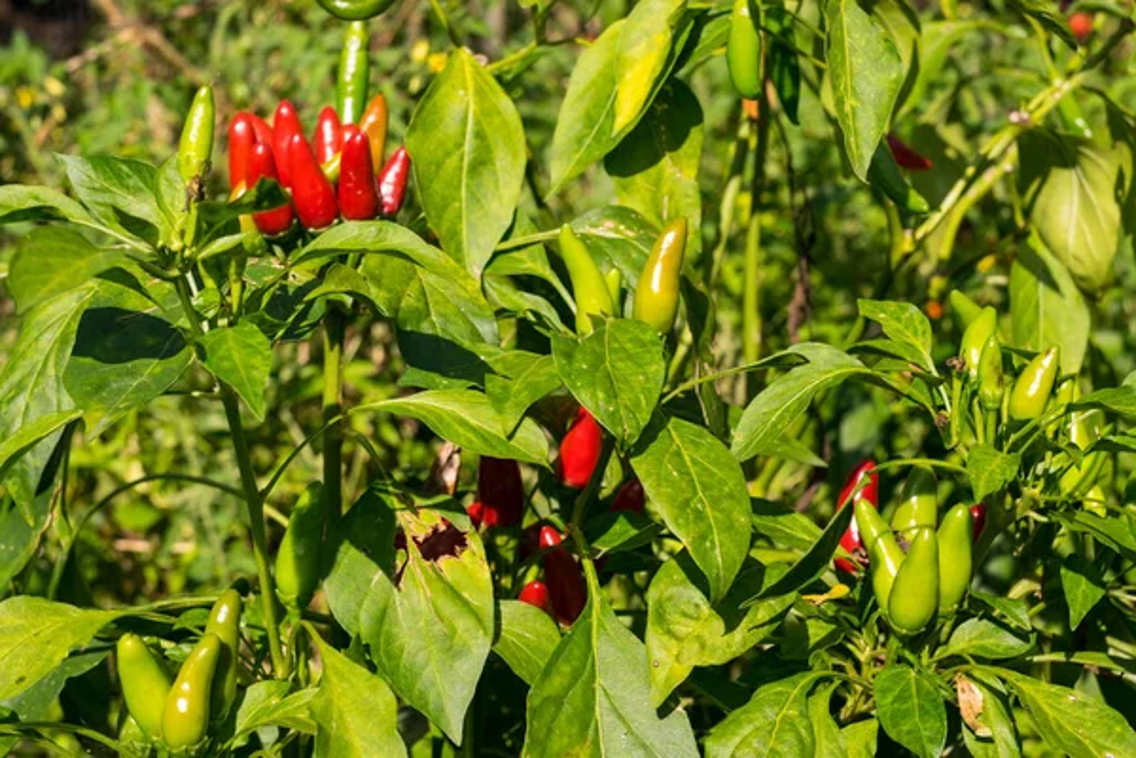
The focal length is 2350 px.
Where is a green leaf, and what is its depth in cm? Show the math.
Location: (415, 599)
Edge pixels: (375, 484), (461, 739)
Span in the image = √((461 − 375)² + (739 − 484)²) = 269 px
Actual span ≈ 9.6 cm
Depth = focal length × actual span ÷ span in the image = 2350 × 9.6 ÷ 269 = 83.9 cm
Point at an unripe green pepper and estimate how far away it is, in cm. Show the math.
Location: (230, 650)
Edge pixels: (220, 719), (228, 590)
Span in the image = √((228 − 220)² + (719 − 590)²) = 129 px
Actual span ≈ 4.5 cm
Depth = focal length × actual span ÷ span in the image = 2350 × 4.5 ÷ 129 = 82.0 cm
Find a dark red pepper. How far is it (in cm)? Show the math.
Location: (852, 527)
Edge pixels: (847, 573), (868, 459)
Span in the image = √((868 − 847)² + (573 − 459)²) = 116 px
Actual span ≈ 4.5 cm
Depth = focal length × actual span ÷ span in the image = 2350 × 4.5 ÷ 116 = 91.2 cm
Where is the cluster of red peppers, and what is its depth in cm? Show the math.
Location: (324, 156)
Edge pixels: (254, 215), (385, 110)
Span in the image = √((385 − 254)² + (215 − 110)²) = 168 px
Actual span ≈ 6.2 cm
Depth = focal length × actual span ÷ span in the image = 2350 × 6.2 ÷ 168 = 86.7 cm
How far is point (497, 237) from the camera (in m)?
0.884
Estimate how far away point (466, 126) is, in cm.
91.4
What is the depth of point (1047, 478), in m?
0.854
